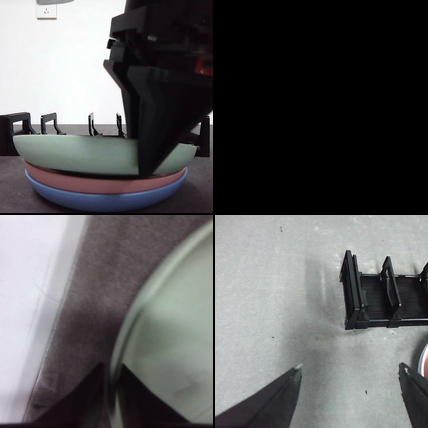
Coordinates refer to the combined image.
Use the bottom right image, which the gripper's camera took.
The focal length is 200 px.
How much lateral travel brings the tool tip in line with the black plate rack at pixel 413,304? I need it in millimeters.

right: 133 millimetres

What advance is still needed to bring the fingertips level with the black plate rack at pixel 413,304? I need it in millimeters.

roughly 309 millimetres

